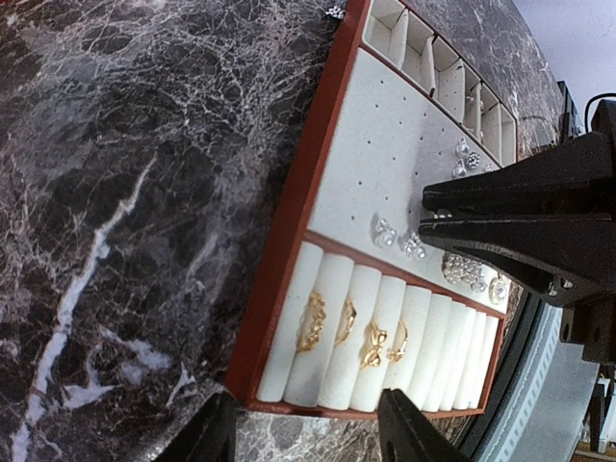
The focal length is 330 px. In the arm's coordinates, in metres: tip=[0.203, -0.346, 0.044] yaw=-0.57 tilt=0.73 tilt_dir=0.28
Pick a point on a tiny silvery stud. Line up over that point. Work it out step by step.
Tiny silvery stud: pixel (386, 233)
Going straight down, the gripper lands at: (288, 395)
Gap right in the picture ≈ 0.042 m
Gap up in the picture ≈ 0.057 m
Picture right, in the arm's axes = (cos(yaw), sin(yaw)) = (cos(-0.57), sin(-0.57)) = (0.842, -0.540)
Picture up, in the arm's axes = (-sin(yaw), cos(yaw)) = (0.540, 0.842)
Move = gap right × picture right + gap up × picture up = 0.042 × (0.842, -0.540) + 0.057 × (0.540, 0.842) = (0.066, 0.025) m
New position = tip + move = (0.203, -0.346) + (0.066, 0.025) = (0.269, -0.321) m
Distance to move = √(0.066² + 0.025²) = 0.071 m
Already lined up (within 0.02 m)? 0.071 ≥ 0.02, so no
